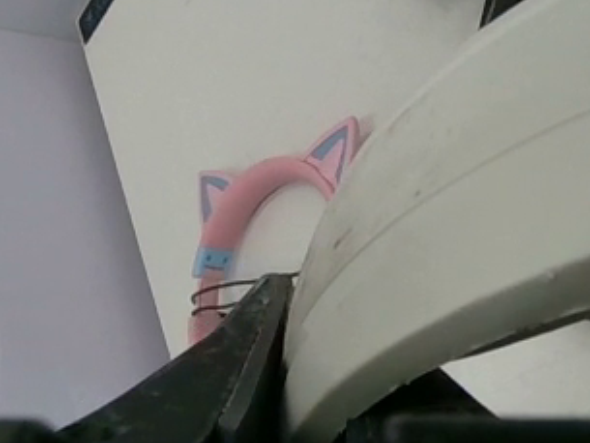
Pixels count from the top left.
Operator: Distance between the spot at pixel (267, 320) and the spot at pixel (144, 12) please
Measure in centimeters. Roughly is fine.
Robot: About 62 centimeters.
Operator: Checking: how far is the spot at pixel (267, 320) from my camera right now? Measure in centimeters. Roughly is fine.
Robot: That's 12 centimeters.
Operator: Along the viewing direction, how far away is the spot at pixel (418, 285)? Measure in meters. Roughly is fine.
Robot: That's 0.08 meters.
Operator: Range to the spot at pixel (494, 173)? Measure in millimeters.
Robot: About 71 millimeters from the camera.
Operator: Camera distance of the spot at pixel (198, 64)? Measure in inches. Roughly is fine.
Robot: About 24 inches.
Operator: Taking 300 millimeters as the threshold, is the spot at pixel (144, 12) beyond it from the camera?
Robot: Yes.
